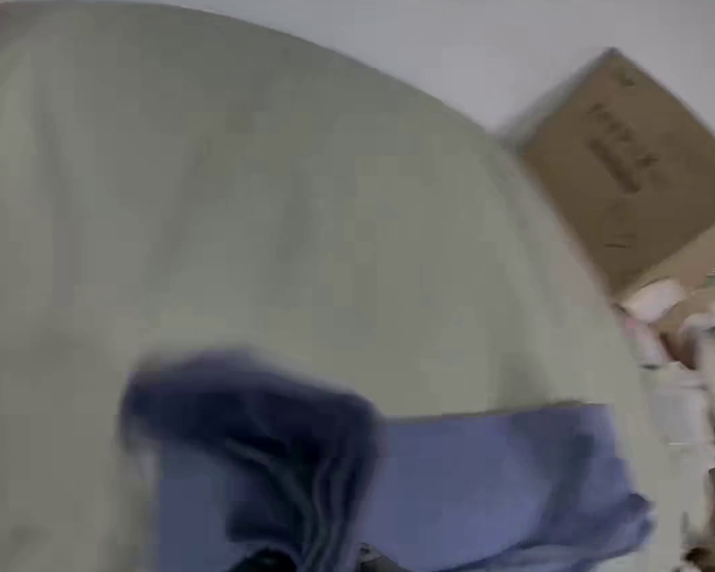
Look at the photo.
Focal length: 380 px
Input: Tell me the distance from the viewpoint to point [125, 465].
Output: 15.4 centimeters.
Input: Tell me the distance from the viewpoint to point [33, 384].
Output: 15.1 centimeters.
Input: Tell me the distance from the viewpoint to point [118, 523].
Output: 13.4 centimeters.
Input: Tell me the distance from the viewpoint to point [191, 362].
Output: 20.9 centimeters.
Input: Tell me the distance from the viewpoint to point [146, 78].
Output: 40.3 centimeters.
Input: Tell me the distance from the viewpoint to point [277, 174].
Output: 38.3 centimeters.
